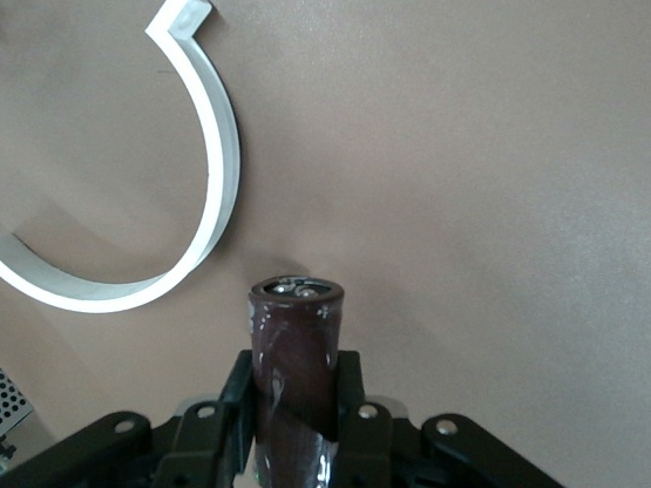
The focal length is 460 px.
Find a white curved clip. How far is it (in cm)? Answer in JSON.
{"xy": [223, 169], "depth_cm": 20.9}
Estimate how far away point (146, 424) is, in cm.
11.2
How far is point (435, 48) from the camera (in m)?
0.21
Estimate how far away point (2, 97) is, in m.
0.24
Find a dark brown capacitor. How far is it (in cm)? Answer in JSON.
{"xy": [296, 327], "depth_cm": 13.3}
